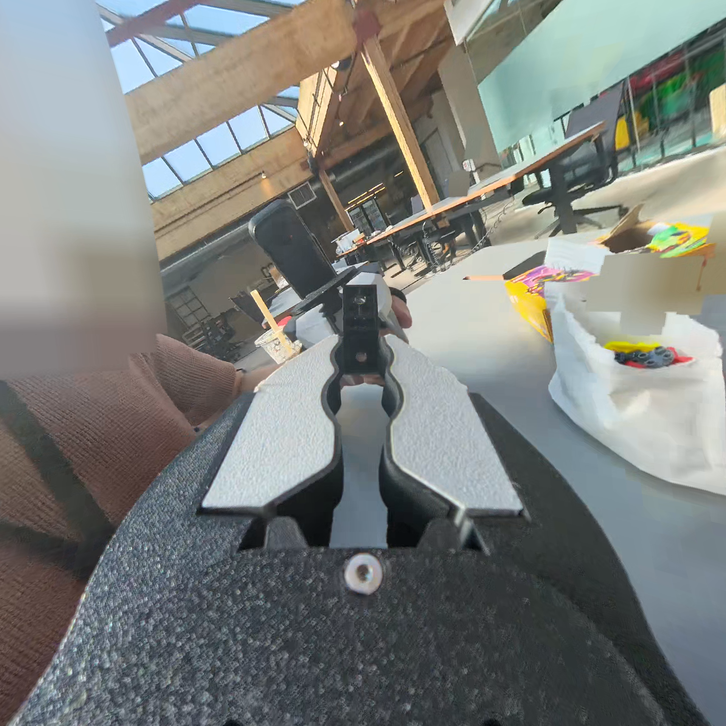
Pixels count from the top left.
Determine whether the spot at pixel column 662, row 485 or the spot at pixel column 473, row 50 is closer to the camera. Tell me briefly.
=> The spot at pixel column 662, row 485, by the look of it.
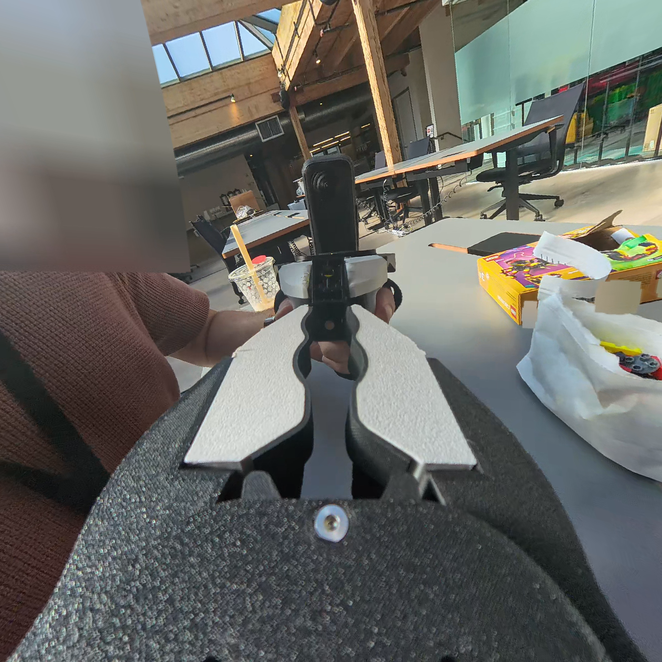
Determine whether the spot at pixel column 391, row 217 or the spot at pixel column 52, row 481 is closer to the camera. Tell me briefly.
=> The spot at pixel column 52, row 481, by the look of it.
